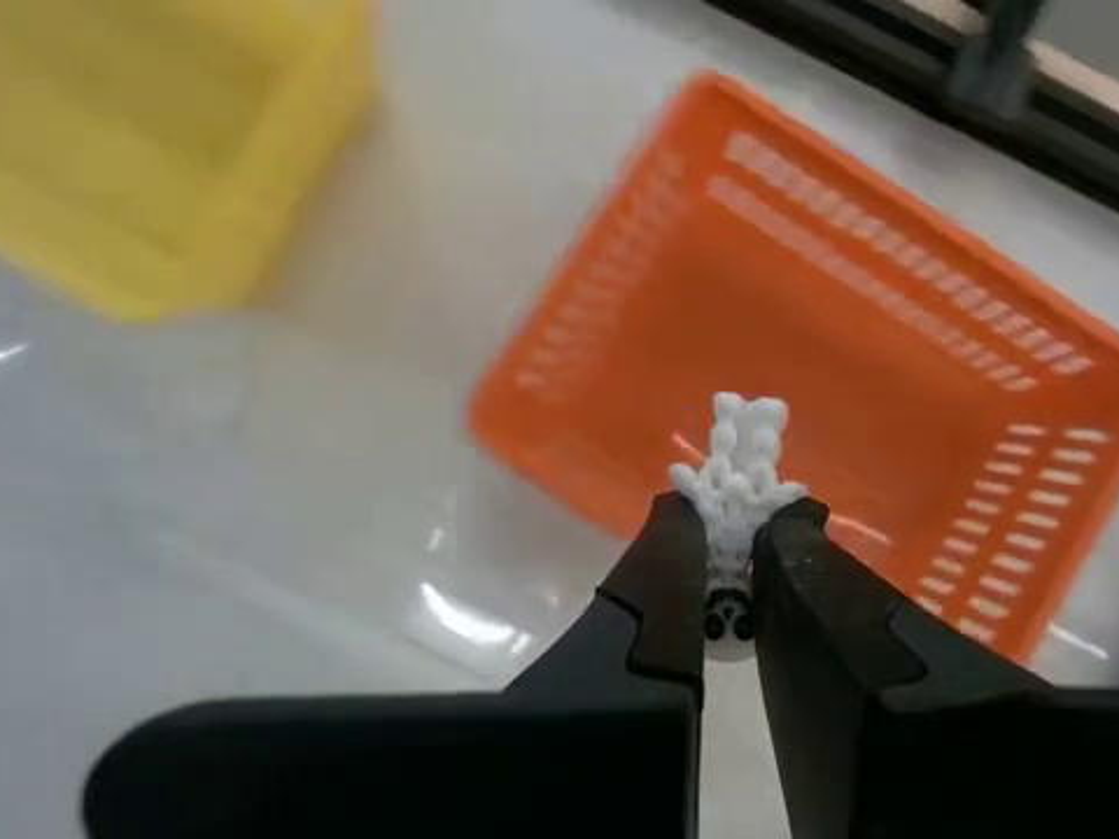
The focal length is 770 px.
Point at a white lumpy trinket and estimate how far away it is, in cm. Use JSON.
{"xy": [735, 490], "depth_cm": 10.9}
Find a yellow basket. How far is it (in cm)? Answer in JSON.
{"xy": [145, 117], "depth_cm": 23.4}
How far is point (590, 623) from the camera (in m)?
0.07
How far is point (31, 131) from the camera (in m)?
0.23
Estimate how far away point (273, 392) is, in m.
0.24
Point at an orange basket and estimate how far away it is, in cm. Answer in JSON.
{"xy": [765, 276], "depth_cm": 24.7}
